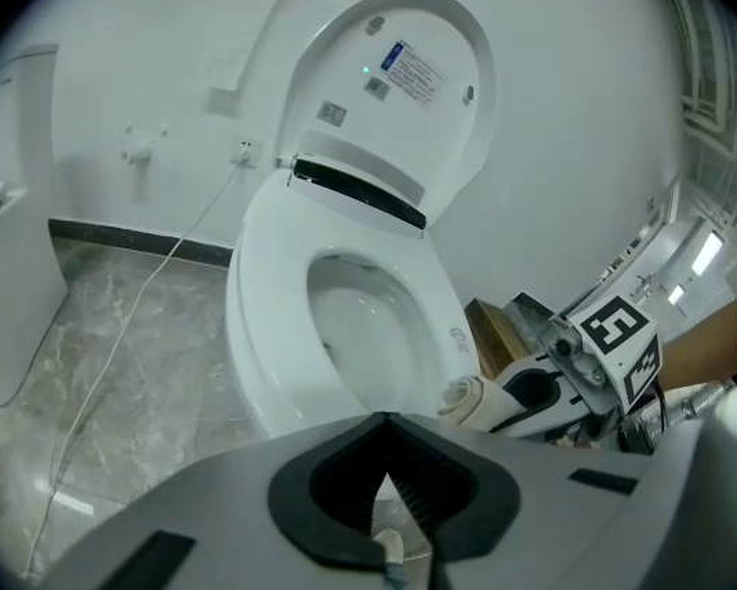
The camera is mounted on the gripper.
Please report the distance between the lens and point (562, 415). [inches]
roughly 4.9in
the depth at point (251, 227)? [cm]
roughly 24.7cm
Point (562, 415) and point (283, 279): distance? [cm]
roughly 32.2cm
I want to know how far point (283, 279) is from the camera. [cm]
roughly 23.9cm
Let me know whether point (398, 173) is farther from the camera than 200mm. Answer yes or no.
yes
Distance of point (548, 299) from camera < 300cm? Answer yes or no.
yes
